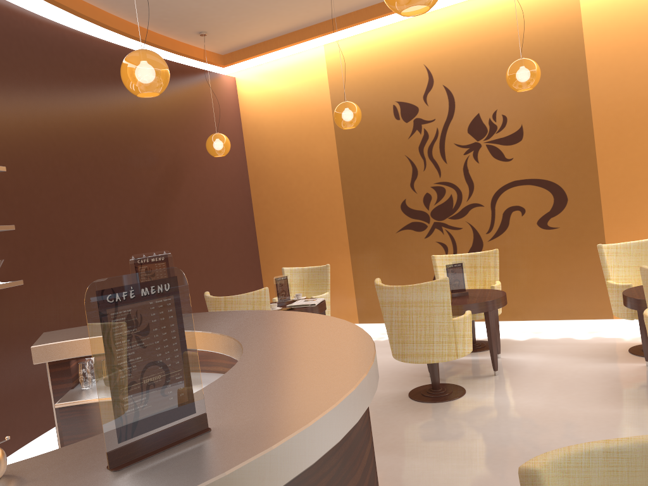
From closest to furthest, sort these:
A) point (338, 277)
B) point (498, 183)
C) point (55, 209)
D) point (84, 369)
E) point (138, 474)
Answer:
point (138, 474)
point (84, 369)
point (55, 209)
point (498, 183)
point (338, 277)

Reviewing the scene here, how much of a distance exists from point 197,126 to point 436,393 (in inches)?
186

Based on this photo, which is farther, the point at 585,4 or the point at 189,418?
the point at 585,4

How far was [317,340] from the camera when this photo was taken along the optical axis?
7.43ft

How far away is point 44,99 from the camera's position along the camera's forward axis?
517 cm

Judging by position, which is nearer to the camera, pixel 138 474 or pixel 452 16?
pixel 138 474

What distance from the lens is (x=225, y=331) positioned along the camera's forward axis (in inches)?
107

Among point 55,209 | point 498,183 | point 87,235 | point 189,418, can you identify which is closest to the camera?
point 189,418

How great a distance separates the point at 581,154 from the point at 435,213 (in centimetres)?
177

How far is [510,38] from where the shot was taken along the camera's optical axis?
631 centimetres

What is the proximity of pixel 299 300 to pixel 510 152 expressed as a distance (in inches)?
116

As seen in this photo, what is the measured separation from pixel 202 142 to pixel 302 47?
1.83 meters

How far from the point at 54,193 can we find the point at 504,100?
4853mm

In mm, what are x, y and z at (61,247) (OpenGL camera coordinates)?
(-2418, -44, -5174)

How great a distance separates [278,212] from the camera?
8110 mm

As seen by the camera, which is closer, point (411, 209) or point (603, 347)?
point (603, 347)

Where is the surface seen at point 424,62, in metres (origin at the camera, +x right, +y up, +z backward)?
(1.22, 2.20, -6.83)

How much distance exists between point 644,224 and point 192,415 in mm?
5814

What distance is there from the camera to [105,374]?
4.03ft

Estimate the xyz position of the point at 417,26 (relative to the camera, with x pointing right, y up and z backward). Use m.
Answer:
(1.14, 2.63, -6.83)

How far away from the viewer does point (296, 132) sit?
308 inches

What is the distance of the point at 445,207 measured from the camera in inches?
271

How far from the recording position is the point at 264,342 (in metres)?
2.36
